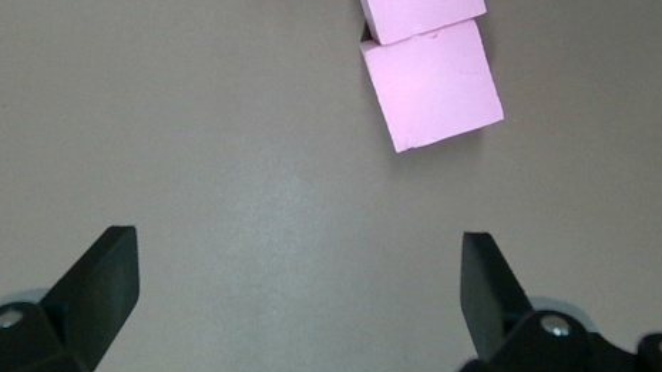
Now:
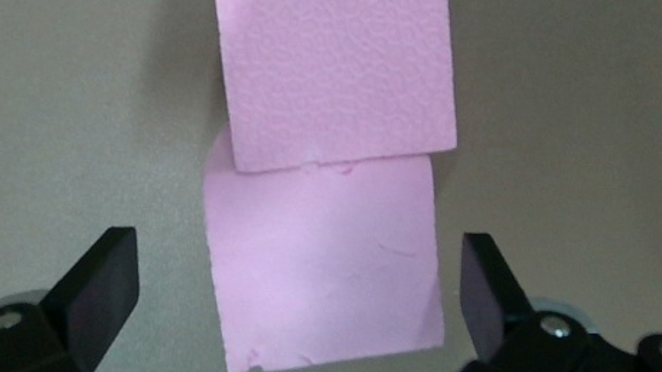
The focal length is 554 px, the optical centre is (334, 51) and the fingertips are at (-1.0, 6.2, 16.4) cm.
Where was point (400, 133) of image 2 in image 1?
[456, 10]
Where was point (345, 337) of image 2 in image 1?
[451, 123]
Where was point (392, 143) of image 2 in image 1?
[453, 16]
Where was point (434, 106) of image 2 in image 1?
out of view
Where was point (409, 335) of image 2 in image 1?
[484, 116]
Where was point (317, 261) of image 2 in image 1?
[429, 85]
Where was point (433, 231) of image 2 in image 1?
[484, 58]
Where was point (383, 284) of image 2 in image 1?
[465, 91]
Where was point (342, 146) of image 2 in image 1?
[429, 23]
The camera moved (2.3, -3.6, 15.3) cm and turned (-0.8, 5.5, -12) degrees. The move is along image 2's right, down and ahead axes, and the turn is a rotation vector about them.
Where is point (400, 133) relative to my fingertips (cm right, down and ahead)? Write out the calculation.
Same point in image 1: (456, 10)
Lens distortion: small
Without the rotation = (456, 10) rotated by (0.8, -5.5, 12) degrees = (408, 23)
Parallax in y = 23 - 133 = -110 px
Pixels from centre = 23 - 51 = -28 px
Depth = (focal length × move down - pixels from centre × move ahead) / parallax = (554 × (-3.6) - (-28) × 15.3) / (-110) = (-1994.4 - (-428.4)) / (-110) = -1566 / (-110) = 14.2 cm
Right of the camera = (x - centre x) × depth / focal length = (400 - 334) × 14.2 / 554 = 1.7 cm
Down from the camera = (y - centre y) × depth / focal length = (133 - 51) × 14.2 / 554 = 2.1 cm
Offset = (right, down, depth) - fingertips = (1.7, 2.1, 14.2) - (-1.0, 6.2, 16.4) = (2.7, -4.1, -2.2) cm
Between the fingers? no
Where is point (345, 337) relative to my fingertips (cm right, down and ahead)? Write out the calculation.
Same point in image 1: (451, 123)
Lens distortion: small
Without the rotation = (451, 123) rotated by (0.8, -5.5, 12) degrees = (380, 131)
Parallax in y = 131 - 337 = -206 px
Pixels from centre = 131 - 51 = 80 px
Depth = (focal length × move down - pixels from centre × move ahead) / parallax = (554 × (-3.6) - 80 × 15.3) / (-206) = (-1994.4 - 1224) / (-206) = -3218.4 / (-206) = 15.6 cm
Right of the camera = (x - centre x) × depth / focal length = (345 - 334) × 15.6 / 554 = 0.3 cm
Down from the camera = (y - centre y) × depth / focal length = (337 - 51) × 15.6 / 554 = 8.1 cm
Offset = (right, down, depth) - fingertips = (0.3, 8.1, 15.6) - (-1.0, 6.2, 16.4) = (1.3, 1.9, -0.8) cm
Between the fingers? no
